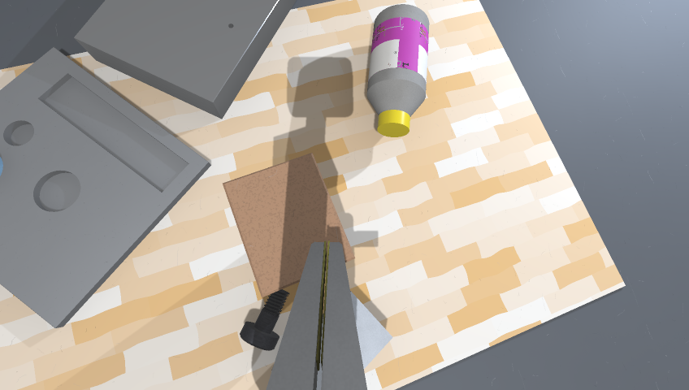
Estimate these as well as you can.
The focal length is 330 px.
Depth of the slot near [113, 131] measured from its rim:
0.2 inches
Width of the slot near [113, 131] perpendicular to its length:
1.3 inches
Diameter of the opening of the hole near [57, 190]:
1.4 inches
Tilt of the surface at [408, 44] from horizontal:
4 degrees
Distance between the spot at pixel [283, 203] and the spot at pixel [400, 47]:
9.0 inches
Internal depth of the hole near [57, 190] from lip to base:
0.3 inches
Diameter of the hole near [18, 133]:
1.0 inches
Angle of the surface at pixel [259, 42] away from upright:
0 degrees
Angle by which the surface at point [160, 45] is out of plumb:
90 degrees
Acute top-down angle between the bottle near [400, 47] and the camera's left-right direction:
84 degrees
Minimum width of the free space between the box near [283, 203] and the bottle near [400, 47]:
4.1 inches
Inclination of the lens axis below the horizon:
75 degrees
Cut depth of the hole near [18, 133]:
0.3 inches
